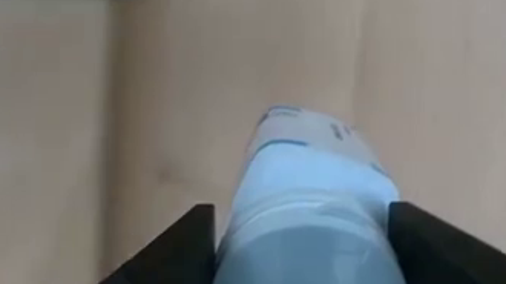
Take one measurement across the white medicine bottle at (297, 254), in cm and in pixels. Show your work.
Physical span ~ 3.2 cm
Edges: (218, 254), (394, 254)
Apparent span = 394 - 218 = 176 px
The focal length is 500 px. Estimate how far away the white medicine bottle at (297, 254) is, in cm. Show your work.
Distance from the camera = focal length * physical span / apparent span = 500 * 3.2 / 176 = 9.1 cm
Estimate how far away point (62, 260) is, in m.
0.229
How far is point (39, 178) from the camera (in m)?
0.218
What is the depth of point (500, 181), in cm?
25.2
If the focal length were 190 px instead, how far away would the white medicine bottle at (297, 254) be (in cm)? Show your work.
Distance from the camera = focal length * physical span / apparent span = 190 * 3.2 / 176 = 3.5 cm
